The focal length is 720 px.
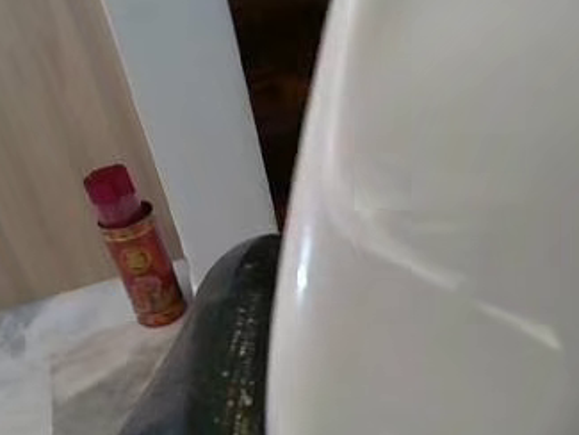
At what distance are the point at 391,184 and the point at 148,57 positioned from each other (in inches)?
34.69

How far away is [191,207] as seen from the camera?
1.023m

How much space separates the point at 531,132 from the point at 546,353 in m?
0.021

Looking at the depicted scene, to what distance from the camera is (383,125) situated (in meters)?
0.077

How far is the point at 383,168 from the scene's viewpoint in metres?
0.077

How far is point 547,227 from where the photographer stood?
2.71 inches

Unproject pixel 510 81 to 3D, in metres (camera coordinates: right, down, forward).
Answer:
(0.021, -0.013, 0.070)

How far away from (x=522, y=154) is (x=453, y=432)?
0.097ft

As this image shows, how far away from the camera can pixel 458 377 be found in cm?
7.4

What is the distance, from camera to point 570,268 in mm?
68

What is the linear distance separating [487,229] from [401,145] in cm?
1.2

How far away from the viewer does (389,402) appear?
78mm

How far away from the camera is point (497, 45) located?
2.78 inches

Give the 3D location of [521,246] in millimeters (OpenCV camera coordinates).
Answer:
(23, 3, 70)

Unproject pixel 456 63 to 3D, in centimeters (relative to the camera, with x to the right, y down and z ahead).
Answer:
(1.7, -1.5, 7.3)

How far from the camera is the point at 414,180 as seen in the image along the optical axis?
0.075 m

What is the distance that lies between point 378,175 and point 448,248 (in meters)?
0.011
